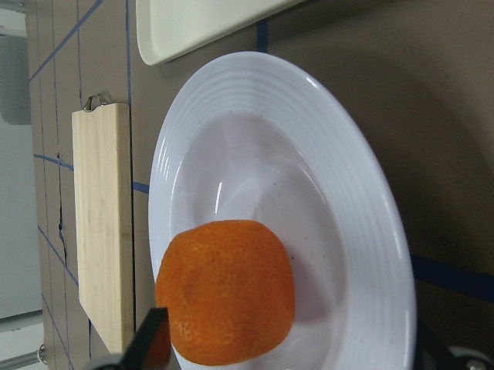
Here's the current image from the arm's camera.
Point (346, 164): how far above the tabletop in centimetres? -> approximately 3.0 centimetres
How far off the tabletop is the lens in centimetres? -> approximately 13.8 centimetres
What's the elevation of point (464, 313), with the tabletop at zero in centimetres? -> approximately 0.0 centimetres
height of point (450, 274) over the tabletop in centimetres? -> approximately 0.0 centimetres
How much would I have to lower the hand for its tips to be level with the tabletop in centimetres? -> approximately 3.6 centimetres
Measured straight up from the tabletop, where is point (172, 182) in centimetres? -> approximately 2.7 centimetres
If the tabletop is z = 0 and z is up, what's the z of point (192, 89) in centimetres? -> approximately 3.2 centimetres
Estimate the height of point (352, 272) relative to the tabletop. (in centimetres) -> approximately 2.8 centimetres
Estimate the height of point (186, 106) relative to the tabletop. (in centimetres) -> approximately 3.1 centimetres
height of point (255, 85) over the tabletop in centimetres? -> approximately 3.0 centimetres
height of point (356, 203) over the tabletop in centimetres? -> approximately 2.9 centimetres
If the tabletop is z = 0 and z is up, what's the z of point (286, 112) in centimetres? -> approximately 2.9 centimetres
